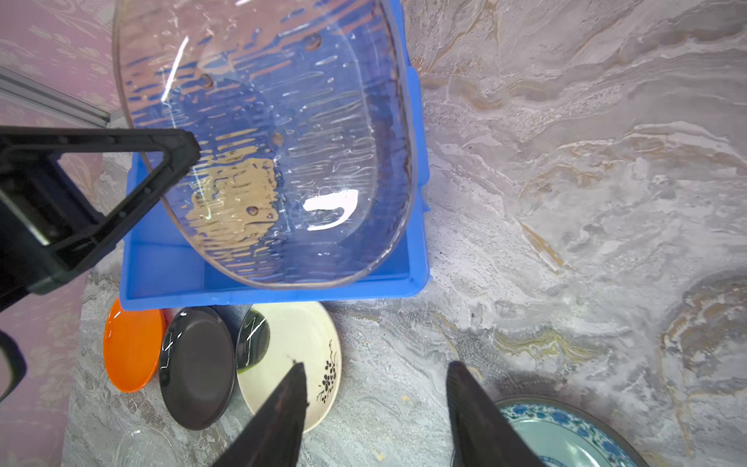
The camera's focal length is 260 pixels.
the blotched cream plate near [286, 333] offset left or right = Left: 11.1cm.
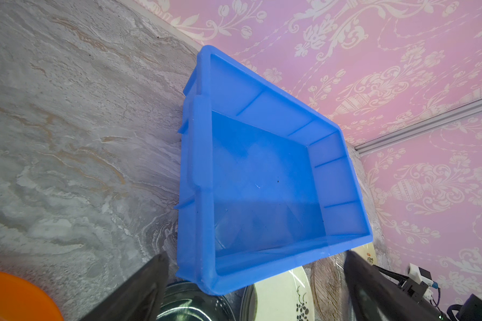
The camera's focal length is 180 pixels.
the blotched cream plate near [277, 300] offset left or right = Right: 3.2cm.
